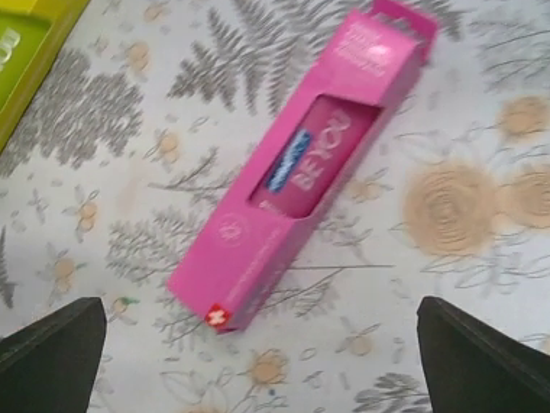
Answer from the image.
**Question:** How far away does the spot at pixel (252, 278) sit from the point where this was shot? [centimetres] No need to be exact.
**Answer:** 26 centimetres

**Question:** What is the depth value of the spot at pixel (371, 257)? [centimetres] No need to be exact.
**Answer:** 28 centimetres

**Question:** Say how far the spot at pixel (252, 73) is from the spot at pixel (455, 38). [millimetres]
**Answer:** 104 millimetres

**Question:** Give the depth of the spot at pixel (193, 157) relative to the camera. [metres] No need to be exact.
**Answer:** 0.31 metres

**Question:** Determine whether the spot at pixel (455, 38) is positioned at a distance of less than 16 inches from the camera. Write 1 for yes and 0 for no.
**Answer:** 1

